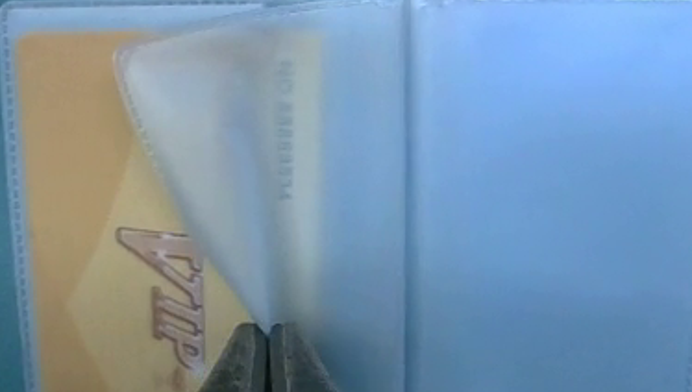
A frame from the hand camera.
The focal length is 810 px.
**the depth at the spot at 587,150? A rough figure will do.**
150 millimetres

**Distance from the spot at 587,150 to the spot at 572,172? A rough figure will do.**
5 millimetres

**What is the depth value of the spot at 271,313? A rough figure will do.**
151 millimetres

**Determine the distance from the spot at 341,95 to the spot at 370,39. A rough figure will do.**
11 millimetres

